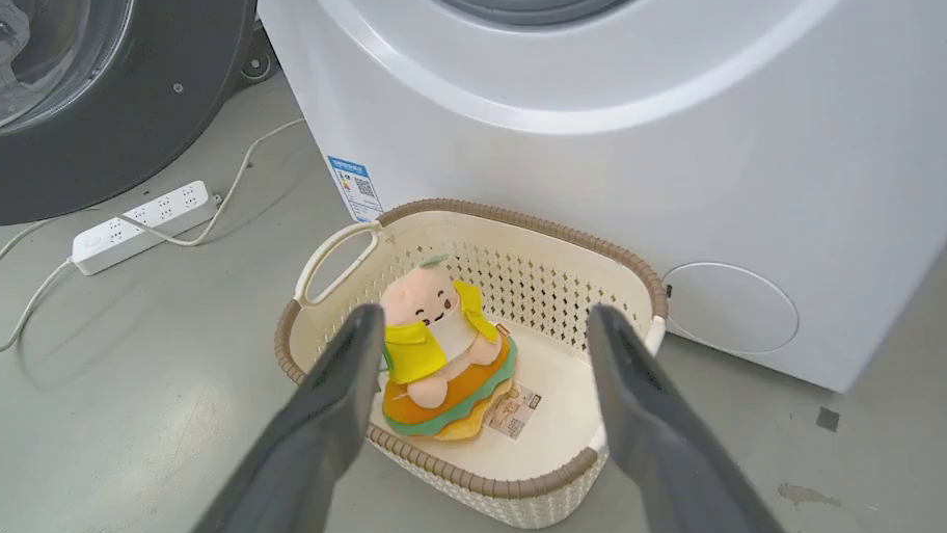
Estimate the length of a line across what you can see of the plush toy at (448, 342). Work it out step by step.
True size ≈ 15.3 cm
Edge pixels: (448, 272), (449, 438)
Size in pixels = sqrt((449 - 448)^2 + (438 - 272)^2) = 166 px
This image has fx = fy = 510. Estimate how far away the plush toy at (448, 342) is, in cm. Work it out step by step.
Depth = focal length * true size / size in pixels = 510 * 15.3 / 166 = 47.0 cm
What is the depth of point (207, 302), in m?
0.728
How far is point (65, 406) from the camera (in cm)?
64.5
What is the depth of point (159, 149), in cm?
46.6
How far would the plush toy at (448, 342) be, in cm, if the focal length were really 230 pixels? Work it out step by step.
Depth = focal length * true size / size in pixels = 230 * 15.3 / 166 = 21.2 cm
